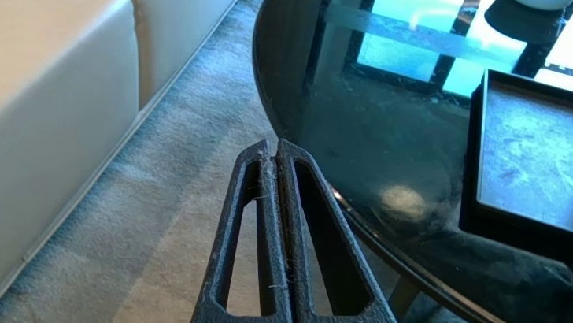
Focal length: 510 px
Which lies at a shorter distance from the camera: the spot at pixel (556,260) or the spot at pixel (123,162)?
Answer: the spot at pixel (556,260)
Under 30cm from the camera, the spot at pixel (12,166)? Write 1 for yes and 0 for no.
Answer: 0
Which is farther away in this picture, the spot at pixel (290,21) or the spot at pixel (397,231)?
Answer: the spot at pixel (290,21)
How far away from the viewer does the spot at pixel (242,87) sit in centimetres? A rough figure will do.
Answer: about 134cm
